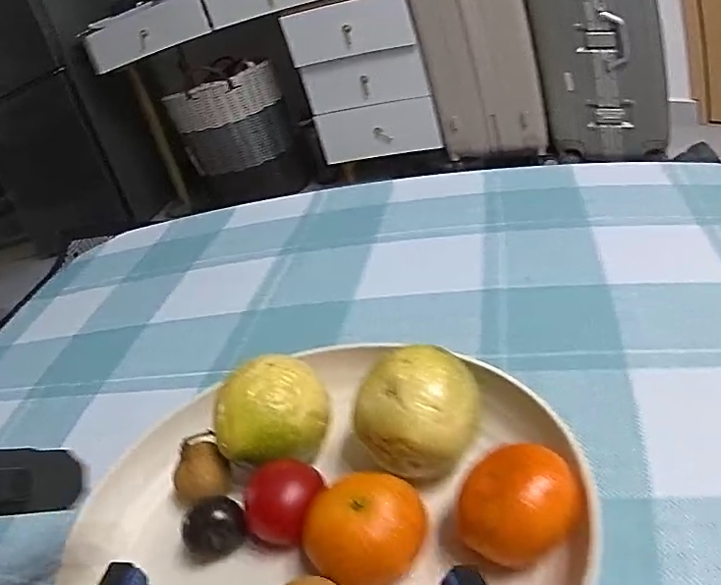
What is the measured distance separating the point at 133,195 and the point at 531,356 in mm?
1928

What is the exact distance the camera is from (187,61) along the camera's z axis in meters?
2.079

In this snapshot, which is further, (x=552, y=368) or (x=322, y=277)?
(x=322, y=277)

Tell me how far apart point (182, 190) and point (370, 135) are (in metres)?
0.729

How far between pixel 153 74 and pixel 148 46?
1.034ft

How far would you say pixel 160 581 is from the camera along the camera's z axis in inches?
8.15

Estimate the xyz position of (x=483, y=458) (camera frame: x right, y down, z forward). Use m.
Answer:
(0.041, 0.053, 0.191)

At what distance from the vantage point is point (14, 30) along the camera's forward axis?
64.38 inches

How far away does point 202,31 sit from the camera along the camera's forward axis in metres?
1.593

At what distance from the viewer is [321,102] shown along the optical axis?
66.33 inches

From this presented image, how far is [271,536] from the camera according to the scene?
7.92 inches

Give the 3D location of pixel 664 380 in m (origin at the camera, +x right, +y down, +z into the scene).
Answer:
(0.139, 0.033, 0.250)

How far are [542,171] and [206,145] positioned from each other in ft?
4.892

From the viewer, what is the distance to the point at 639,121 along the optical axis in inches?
57.56

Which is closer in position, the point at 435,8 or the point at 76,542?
the point at 76,542

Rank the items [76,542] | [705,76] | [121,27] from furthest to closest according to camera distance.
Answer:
[705,76] → [121,27] → [76,542]

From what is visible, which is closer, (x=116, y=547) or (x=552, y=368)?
(x=116, y=547)

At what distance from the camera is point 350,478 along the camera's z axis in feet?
0.629

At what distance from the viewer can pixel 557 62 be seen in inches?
57.46

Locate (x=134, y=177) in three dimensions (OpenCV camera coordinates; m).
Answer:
(-0.762, -0.427, 1.972)

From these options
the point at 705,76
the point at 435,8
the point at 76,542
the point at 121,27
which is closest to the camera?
the point at 76,542

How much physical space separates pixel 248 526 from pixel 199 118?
1.698m

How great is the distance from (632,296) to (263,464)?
8.50 inches
